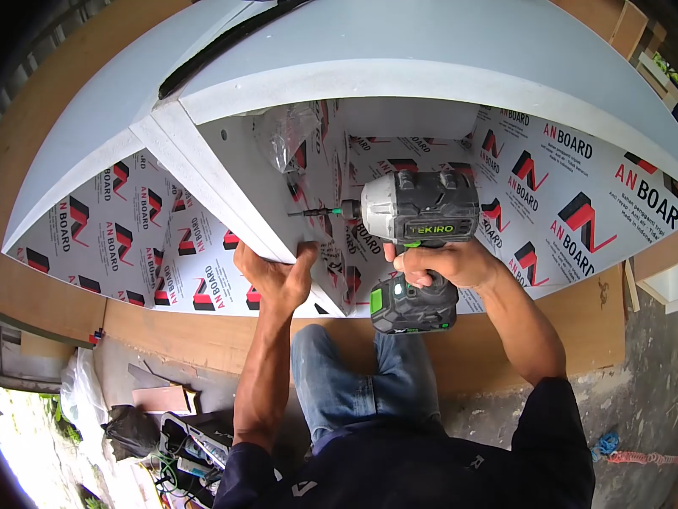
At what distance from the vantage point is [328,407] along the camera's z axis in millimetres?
527

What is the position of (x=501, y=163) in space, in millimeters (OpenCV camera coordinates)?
(492, -289, 663)

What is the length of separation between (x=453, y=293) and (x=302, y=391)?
18.35 inches

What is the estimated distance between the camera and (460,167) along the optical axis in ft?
2.803

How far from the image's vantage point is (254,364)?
1.074 ft

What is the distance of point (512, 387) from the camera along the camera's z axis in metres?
0.688

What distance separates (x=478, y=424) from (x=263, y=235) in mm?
915

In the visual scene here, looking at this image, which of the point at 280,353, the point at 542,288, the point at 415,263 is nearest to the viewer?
the point at 415,263

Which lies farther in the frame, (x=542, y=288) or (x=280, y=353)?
(x=542, y=288)

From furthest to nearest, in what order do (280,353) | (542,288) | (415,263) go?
(542,288) > (280,353) > (415,263)

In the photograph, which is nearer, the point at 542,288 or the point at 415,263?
the point at 415,263

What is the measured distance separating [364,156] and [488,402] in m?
1.007

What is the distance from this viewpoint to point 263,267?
0.887 feet

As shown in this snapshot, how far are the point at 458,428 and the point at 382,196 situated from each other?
2.825ft

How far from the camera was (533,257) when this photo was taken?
526 mm

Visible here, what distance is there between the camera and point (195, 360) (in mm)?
824

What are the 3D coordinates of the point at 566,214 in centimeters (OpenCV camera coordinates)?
(46.1, -9.1, 38.2)

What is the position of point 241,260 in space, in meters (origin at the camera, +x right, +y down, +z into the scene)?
(-0.105, 0.006, 0.271)

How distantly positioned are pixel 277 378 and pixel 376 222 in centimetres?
26.3

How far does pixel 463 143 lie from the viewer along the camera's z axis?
0.908 meters

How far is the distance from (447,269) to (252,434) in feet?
1.128

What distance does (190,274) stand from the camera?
871mm
